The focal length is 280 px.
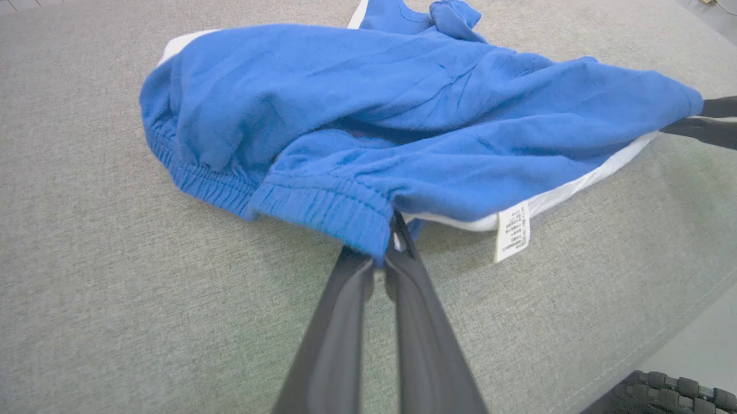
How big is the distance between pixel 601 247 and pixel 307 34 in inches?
9.12

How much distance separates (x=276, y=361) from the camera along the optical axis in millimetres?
135

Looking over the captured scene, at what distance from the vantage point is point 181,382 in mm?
126

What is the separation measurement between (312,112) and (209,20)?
18.8cm

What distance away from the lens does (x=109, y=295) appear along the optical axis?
135 millimetres

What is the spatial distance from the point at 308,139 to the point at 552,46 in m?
0.28

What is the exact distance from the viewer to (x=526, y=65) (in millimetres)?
193

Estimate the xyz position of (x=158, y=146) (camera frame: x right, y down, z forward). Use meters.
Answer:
(-0.112, -0.027, 0.149)

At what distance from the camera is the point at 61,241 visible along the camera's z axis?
14.3 centimetres

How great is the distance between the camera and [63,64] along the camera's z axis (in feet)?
0.66

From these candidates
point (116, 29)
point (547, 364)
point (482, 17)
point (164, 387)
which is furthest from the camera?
point (482, 17)

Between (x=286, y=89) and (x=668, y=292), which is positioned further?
(x=668, y=292)

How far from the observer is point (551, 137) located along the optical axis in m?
0.17

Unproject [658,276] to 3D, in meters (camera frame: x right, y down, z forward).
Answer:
(0.205, 0.057, 0.186)

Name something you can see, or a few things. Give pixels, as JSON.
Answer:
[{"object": "elastic waistband", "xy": [322, 207]}]

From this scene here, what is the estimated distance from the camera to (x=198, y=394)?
12.6cm

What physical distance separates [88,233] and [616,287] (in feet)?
1.05

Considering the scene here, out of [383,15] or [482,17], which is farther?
[482,17]
